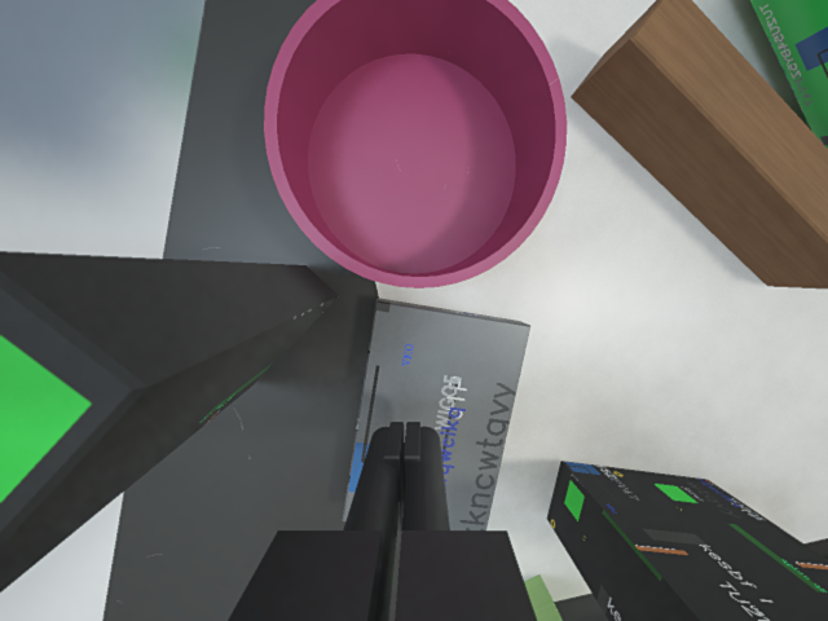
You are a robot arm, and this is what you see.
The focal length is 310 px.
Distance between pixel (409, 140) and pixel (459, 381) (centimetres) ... 11.4
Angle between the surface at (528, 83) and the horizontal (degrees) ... 89
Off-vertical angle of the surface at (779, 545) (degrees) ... 0
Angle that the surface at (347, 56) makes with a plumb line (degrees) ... 2
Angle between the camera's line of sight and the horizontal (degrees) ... 82
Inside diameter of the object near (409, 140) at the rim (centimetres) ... 9.8
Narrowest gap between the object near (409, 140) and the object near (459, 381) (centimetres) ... 0.9
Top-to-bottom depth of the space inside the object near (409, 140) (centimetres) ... 3.5
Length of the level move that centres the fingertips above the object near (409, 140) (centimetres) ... 11.8
